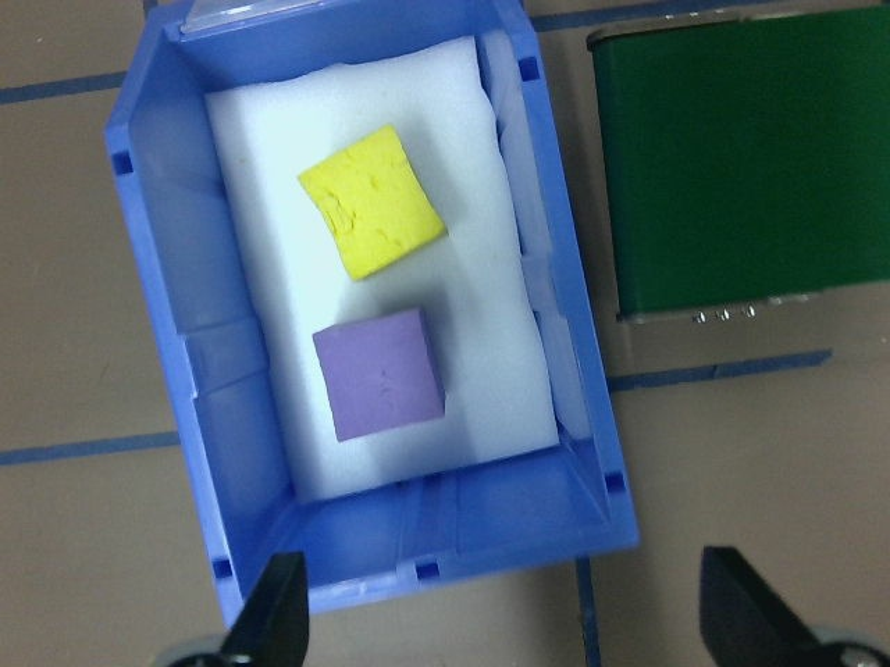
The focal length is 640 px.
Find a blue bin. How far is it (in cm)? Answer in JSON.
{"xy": [167, 278], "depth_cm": 29.7}
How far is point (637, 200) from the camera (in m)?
0.358
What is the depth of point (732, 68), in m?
0.351
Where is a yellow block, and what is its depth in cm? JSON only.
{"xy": [371, 202], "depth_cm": 33.7}
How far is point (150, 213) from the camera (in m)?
0.296
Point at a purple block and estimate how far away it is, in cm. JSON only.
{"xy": [377, 374], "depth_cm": 34.0}
